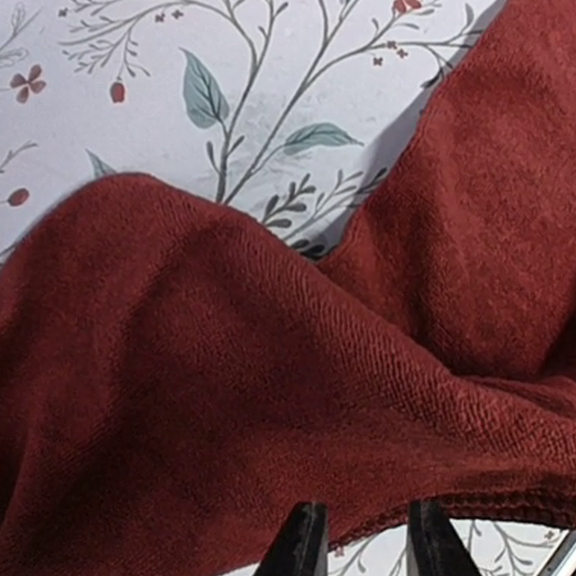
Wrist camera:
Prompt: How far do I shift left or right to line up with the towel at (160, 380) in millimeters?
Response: 60 millimeters left

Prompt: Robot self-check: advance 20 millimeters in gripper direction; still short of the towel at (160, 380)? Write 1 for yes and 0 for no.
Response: 1

